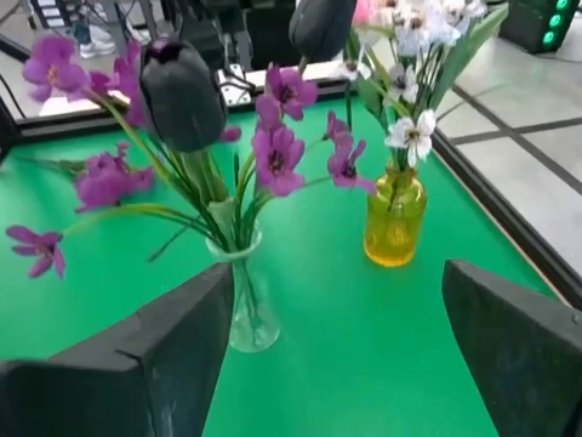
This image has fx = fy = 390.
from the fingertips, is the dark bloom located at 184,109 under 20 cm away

yes

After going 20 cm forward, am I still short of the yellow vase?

yes

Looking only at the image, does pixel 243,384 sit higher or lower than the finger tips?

lower

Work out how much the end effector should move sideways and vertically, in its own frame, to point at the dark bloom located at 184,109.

left: 5.4 cm; up: 4.0 cm

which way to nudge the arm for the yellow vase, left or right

right

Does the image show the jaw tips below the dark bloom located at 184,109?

yes

